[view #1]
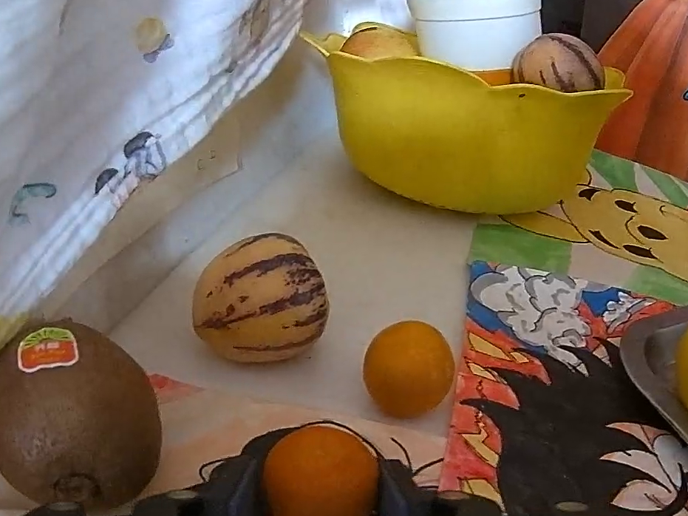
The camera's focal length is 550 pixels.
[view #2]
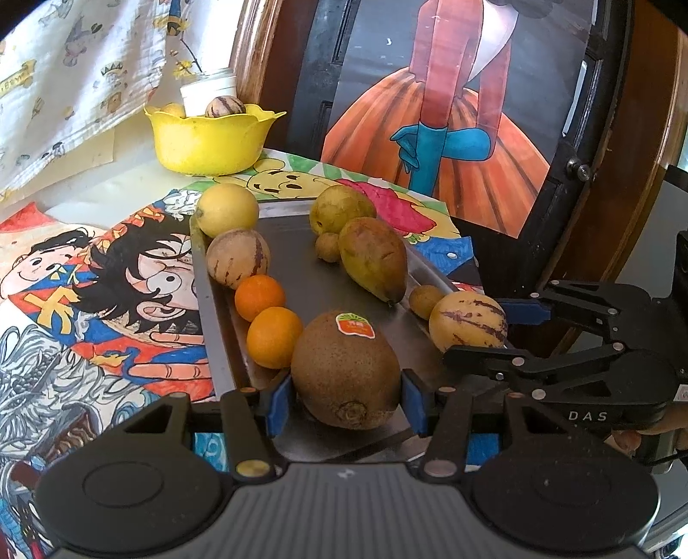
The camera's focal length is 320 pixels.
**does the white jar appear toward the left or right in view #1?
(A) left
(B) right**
B

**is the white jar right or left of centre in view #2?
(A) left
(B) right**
A

